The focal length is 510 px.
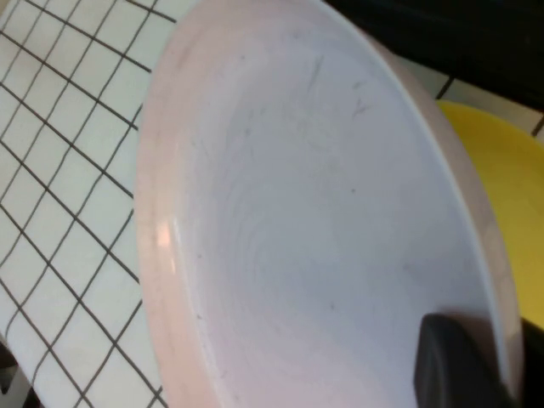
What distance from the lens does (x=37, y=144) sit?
1.599 ft

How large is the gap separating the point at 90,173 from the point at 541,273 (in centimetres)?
34.7

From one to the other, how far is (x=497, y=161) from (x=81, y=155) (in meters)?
0.340

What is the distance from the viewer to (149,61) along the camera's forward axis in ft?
1.403

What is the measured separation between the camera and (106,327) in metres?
0.390

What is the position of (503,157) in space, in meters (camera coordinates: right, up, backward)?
(0.114, 0.025, -0.248)

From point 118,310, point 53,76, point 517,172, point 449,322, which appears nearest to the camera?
point 449,322

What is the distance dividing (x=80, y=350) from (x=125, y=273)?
0.071 metres

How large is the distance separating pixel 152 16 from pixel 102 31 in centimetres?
6.2

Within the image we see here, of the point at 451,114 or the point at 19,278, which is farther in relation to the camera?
the point at 19,278

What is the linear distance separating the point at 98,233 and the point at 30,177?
118 mm

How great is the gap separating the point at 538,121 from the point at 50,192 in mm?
388

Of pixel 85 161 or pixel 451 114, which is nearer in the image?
pixel 451 114

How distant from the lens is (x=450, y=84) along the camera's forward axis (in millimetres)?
290

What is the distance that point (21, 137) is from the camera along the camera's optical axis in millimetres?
504

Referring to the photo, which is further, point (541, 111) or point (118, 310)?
point (118, 310)

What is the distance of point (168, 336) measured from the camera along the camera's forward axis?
239mm

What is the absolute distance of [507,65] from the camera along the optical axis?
265mm

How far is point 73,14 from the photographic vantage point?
19.77 inches

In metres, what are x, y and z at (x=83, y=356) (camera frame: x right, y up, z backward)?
(-0.139, -0.113, -0.397)

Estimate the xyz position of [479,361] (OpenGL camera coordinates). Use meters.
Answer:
(0.038, -0.027, -0.091)

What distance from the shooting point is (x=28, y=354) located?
431mm

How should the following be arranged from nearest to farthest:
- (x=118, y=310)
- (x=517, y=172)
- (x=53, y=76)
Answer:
(x=517, y=172) < (x=118, y=310) < (x=53, y=76)
